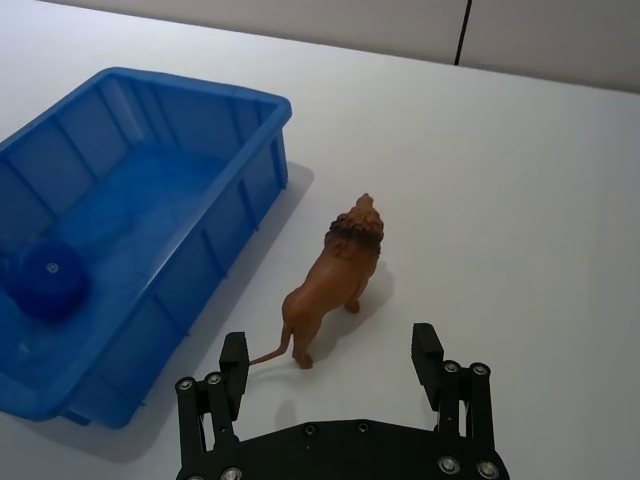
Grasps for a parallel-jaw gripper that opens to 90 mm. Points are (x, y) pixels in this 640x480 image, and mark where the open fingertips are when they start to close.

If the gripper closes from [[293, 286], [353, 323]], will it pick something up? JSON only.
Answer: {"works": true}

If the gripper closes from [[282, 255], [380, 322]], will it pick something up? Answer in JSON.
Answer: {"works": true}

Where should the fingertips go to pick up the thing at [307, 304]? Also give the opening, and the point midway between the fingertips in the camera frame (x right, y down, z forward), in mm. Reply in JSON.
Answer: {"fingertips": [[293, 276], [361, 316]], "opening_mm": 50, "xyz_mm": [6, 33, 238]}

